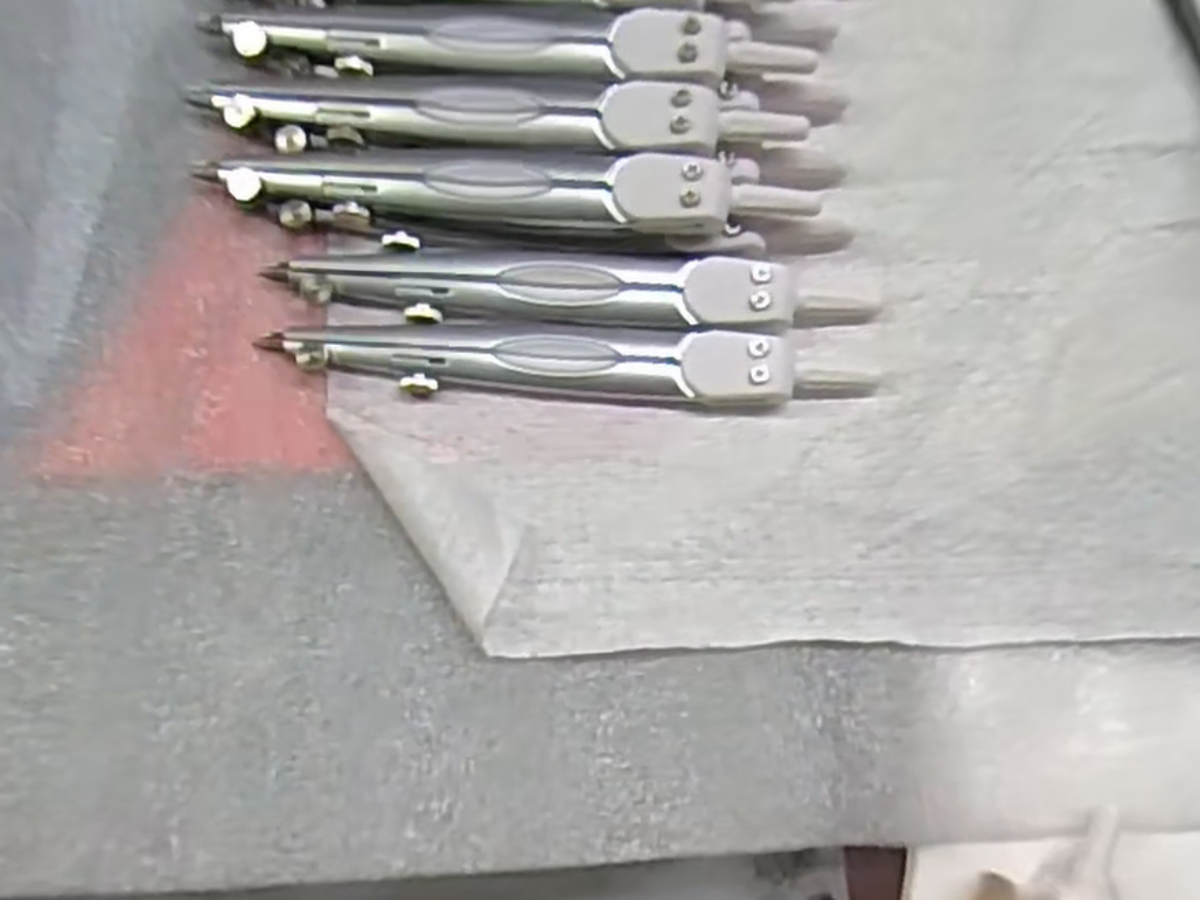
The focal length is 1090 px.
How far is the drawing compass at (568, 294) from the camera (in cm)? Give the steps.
Edge pixels: (290, 286), (871, 301)
Real span ≈ 12.5 cm
Span in pixels = √((871 - 290)² + (301 - 286)²) = 581 px
Depth = focal length × real span / span in pixels = 1090 × 12.5 / 581 = 23.5 cm
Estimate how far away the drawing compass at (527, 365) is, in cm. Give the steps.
Edge pixels: (262, 349), (859, 372)
Real span ≈ 12.7 cm
Span in pixels = √((859 - 262)² + (372 - 349)²) = 597 px
Depth = focal length × real span / span in pixels = 1090 × 12.7 / 597 = 23.2 cm
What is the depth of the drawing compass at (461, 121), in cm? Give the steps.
Edge pixels: (215, 113), (804, 117)
Real span ≈ 12.6 cm
Span in pixels = √((804 - 215)² + (117 - 113)²) = 589 px
Depth = focal length × real span / span in pixels = 1090 × 12.6 / 589 = 23.3 cm
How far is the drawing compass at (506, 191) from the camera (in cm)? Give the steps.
Edge pixels: (226, 191), (814, 195)
Real span ≈ 12.5 cm
Span in pixels = √((814 - 226)² + (195 - 191)²) = 588 px
Depth = focal length × real span / span in pixels = 1090 × 12.5 / 588 = 23.2 cm
